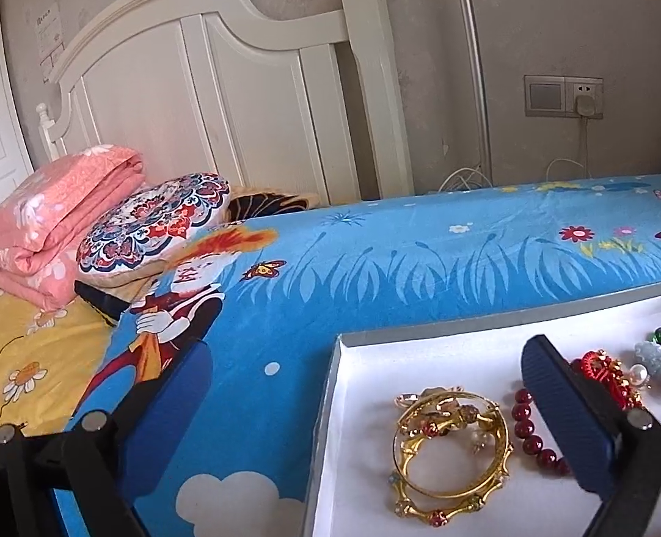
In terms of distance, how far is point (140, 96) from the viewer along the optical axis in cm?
95.2

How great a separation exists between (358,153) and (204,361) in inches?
30.75

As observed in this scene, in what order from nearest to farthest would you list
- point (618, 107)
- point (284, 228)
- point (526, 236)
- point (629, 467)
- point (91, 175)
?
point (629, 467) < point (526, 236) < point (284, 228) < point (618, 107) < point (91, 175)

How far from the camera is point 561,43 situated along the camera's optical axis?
543mm

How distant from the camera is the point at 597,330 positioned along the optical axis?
0.719ft

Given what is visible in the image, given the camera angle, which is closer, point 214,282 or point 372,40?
point 214,282

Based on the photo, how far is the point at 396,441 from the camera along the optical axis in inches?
6.99

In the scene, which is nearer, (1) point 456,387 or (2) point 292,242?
(1) point 456,387

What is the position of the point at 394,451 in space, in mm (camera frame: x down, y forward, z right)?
(94, 176, 31)

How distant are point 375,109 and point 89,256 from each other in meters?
0.651

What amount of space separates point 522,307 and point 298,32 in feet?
2.356

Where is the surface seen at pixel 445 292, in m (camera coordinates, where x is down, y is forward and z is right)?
(0.022, 0.313, 0.098)

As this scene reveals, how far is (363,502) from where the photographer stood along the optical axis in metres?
0.180

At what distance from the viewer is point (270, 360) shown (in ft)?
0.964

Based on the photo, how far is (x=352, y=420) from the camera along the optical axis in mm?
225

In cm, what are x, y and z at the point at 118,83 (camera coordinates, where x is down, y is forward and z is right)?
(-56.5, 96.0, -69.7)

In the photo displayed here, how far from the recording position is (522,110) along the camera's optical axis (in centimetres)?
65.9

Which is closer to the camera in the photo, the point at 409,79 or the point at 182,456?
the point at 182,456

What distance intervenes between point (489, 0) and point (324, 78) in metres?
0.390

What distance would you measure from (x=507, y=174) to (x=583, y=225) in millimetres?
456

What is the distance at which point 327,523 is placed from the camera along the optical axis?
17.0 cm

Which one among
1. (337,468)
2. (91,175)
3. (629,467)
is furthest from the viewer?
(91,175)

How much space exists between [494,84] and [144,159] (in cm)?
103.9
